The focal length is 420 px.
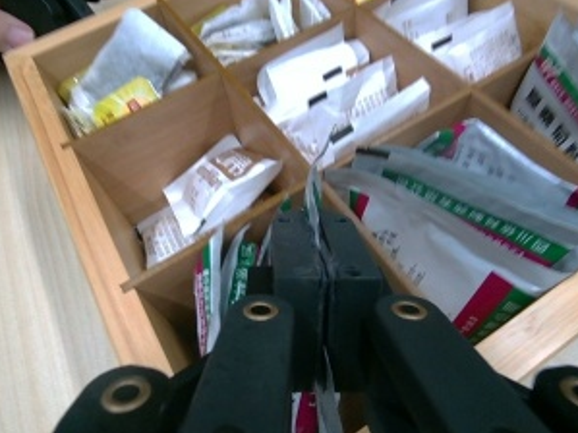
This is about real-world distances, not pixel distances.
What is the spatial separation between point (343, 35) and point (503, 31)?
0.247 feet

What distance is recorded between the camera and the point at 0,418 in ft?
0.58

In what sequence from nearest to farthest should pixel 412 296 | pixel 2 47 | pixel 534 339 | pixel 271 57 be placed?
pixel 412 296 → pixel 534 339 → pixel 271 57 → pixel 2 47

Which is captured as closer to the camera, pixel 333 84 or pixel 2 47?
pixel 333 84

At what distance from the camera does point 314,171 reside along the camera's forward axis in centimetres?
13.9

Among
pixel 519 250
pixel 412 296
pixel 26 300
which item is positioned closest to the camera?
pixel 412 296

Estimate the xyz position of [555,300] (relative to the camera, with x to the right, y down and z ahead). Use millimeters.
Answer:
(71, 22, 115)

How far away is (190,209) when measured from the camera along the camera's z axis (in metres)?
0.18

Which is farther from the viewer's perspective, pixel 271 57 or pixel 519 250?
pixel 271 57

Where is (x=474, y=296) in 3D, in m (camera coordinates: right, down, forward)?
(0.056, 0.024, 0.130)

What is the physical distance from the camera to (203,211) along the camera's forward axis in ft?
0.52

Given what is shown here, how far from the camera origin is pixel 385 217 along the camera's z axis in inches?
5.67

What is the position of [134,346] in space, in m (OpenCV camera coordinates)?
(-0.043, 0.036, 0.116)

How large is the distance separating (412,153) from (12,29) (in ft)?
0.76

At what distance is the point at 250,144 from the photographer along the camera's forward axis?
189mm

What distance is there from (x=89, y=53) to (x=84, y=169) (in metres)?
0.08

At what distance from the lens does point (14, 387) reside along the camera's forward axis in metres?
0.18

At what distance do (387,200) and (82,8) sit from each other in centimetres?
21.3

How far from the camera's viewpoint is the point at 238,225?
0.399 feet

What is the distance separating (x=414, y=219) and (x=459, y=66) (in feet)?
0.30

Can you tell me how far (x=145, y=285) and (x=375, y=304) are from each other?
0.08 meters

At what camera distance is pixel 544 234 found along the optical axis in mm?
127
